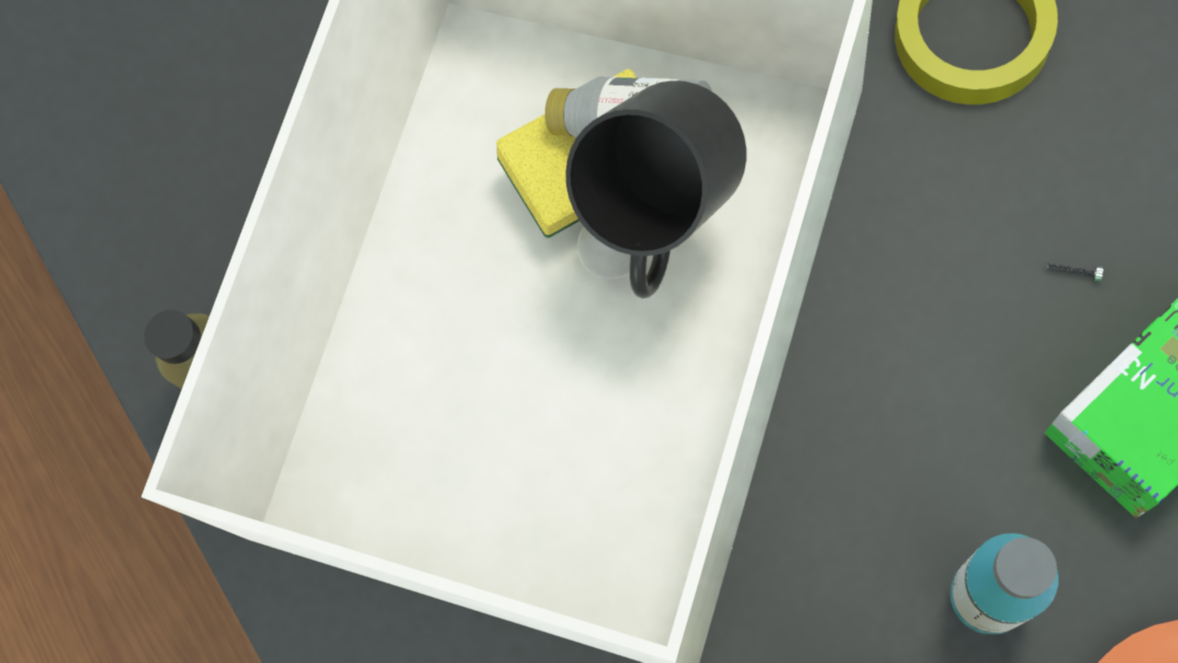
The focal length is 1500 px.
Measure the straight-line distance from the mug at column 655, row 173 to the bolt at column 1094, row 273. Report lengths in inches. 11.3
Of the bottle at column 1004, row 584 and the point at column 568, row 659, which is a longer way from the camera? point at column 568, row 659
Report the depth value at the bolt at column 1094, row 273. Report lengths in inches. 37.0
